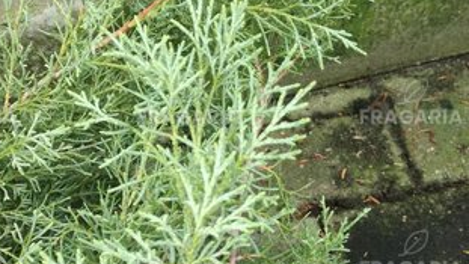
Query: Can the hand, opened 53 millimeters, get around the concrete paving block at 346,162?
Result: no
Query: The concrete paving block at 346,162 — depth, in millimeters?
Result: ~1269 millimeters
